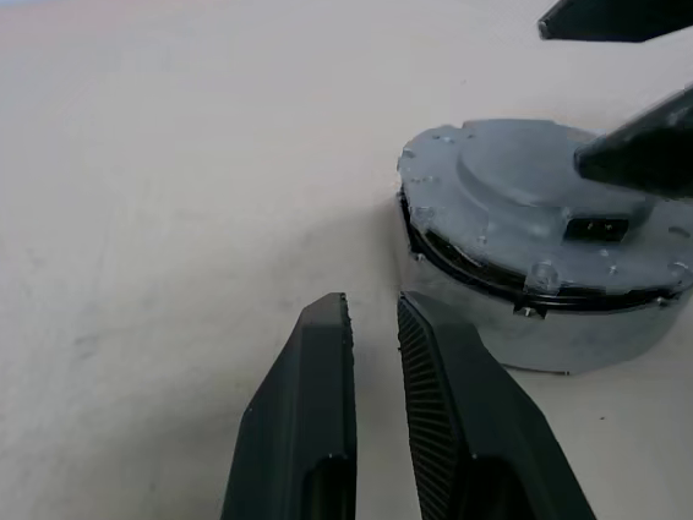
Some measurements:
In this picture, how far from the camera is the motor housing @ [577, 333]?
1: 0.080 meters 2: 0.122 meters
2
Tell which is farther away: point [141, 404] or point [278, 279].
1: point [278, 279] 2: point [141, 404]
1
How far away does point [76, 352] sit from the point where this was shot?
1: 0.076 meters 2: 0.527 meters 3: 0.145 meters 4: 0.276 meters
3
